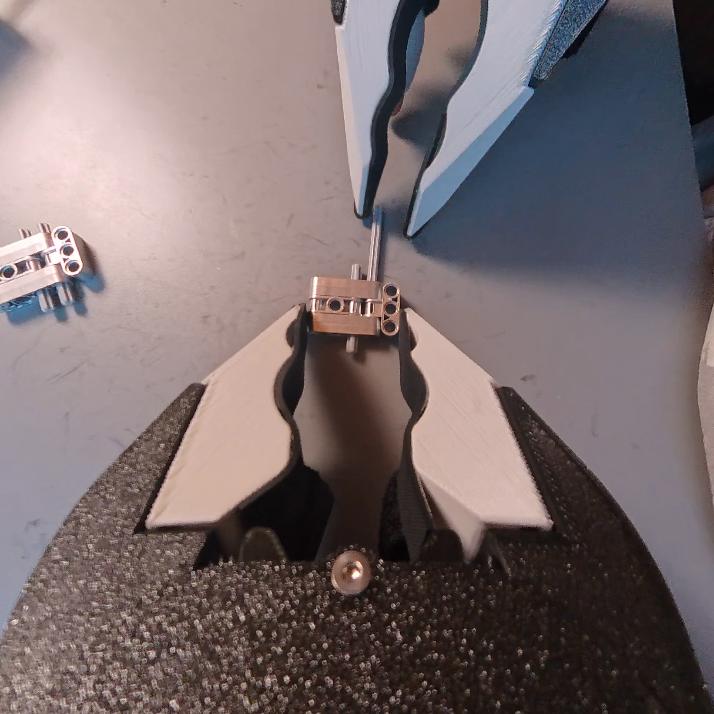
[request] Compare the spot at pixel x=417, y=336 with the spot at pixel x=17, y=34: which one is closer to the camera? Return JSON.
[reply] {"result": "spot at pixel x=417, y=336"}
[request] What distance is there between the spot at pixel x=417, y=336 and the spot at pixel x=217, y=259 in centimeters? Return JSON.
[reply] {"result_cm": 10.0}
[request] quick q: the spot at pixel x=217, y=259 under 20 centimeters from the cam? Return JSON.
[reply] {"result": true}
[request] What distance is there between the spot at pixel x=217, y=99 and the spot at pixel x=710, y=688 in centimeters? Return JSON.
[reply] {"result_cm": 32.4}
[request] Figure out whether the spot at pixel x=710, y=688 or the spot at pixel x=217, y=99 is nearer the camera. Return JSON.
[reply] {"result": "spot at pixel x=710, y=688"}
[request] Estimate the distance between the camera and the spot at pixel x=303, y=271. Use centimeters. Return JSON.
[reply] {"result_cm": 15.7}
[request] Can you tell how far the spot at pixel x=569, y=260 is from the camera in centimeters? Return JSON.
[reply] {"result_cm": 16.3}
